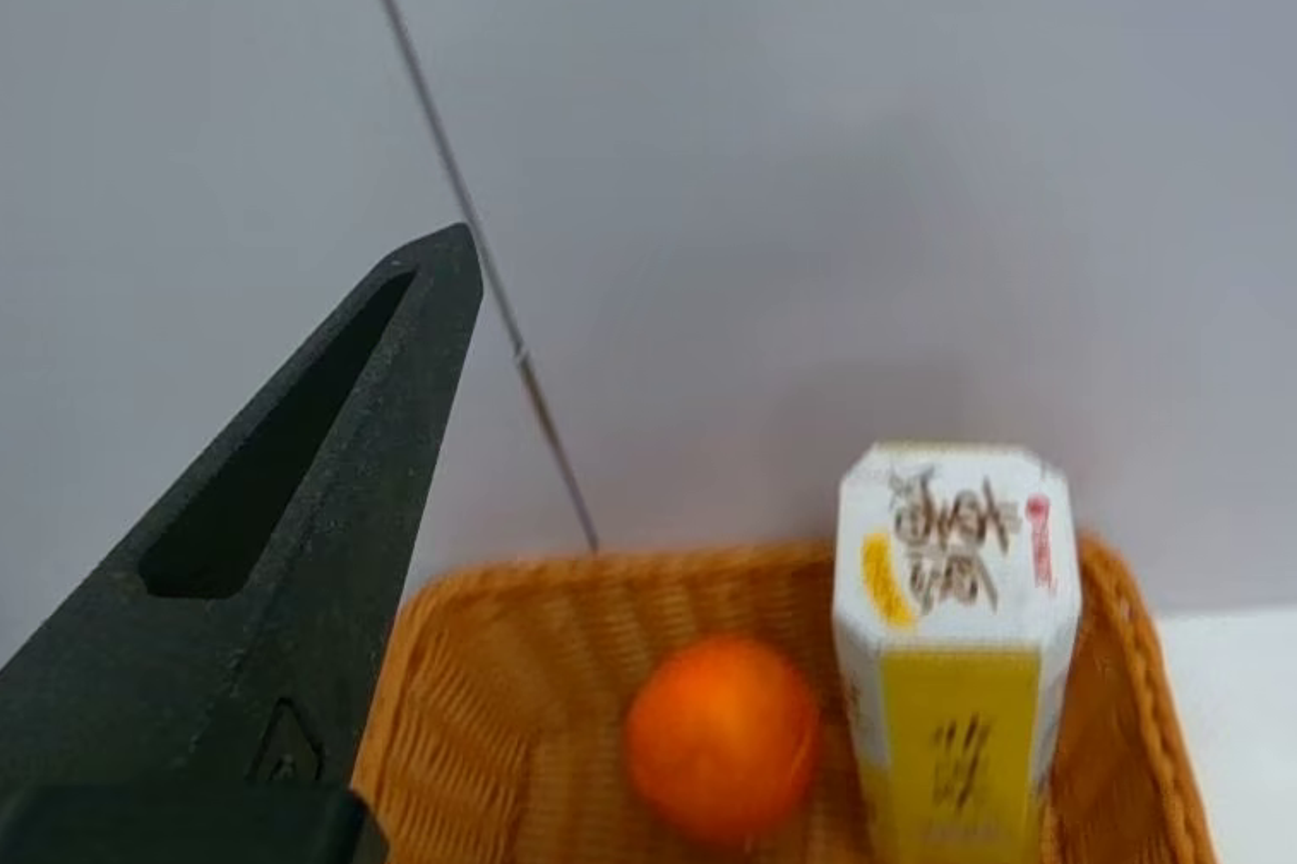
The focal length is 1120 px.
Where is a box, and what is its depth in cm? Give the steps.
Position in the image: (955, 597)
Opposite edges: (840, 669), (1066, 669)
Span in the image = 1066 - 840 = 226 px
Actual span: about 5.9 cm
Distance from the camera = focal length * actual span / span in the image = 1120 * 5.9 / 226 = 29.2 cm
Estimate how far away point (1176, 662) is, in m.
0.50
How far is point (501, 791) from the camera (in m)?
0.46
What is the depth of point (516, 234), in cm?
35.8
